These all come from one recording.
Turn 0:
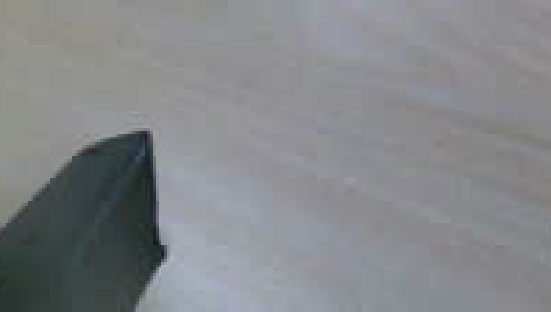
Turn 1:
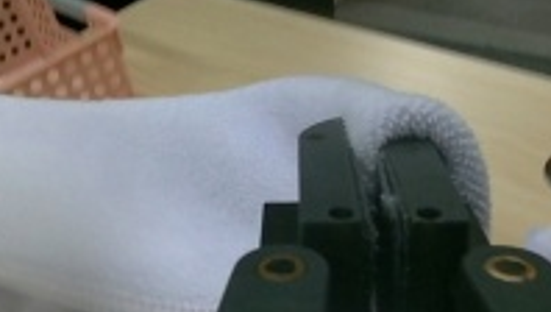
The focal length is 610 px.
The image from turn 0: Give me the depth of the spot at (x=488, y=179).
163 mm
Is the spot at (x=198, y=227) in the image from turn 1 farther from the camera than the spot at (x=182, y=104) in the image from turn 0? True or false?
false
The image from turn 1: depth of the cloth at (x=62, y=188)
170 mm
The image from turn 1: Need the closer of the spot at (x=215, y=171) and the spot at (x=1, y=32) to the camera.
the spot at (x=215, y=171)
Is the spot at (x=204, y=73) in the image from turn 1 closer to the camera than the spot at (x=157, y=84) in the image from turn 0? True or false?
false
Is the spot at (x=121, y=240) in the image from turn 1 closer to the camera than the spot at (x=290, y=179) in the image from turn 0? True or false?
true
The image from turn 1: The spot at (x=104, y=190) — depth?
165 mm
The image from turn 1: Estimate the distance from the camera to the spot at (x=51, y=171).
175 mm
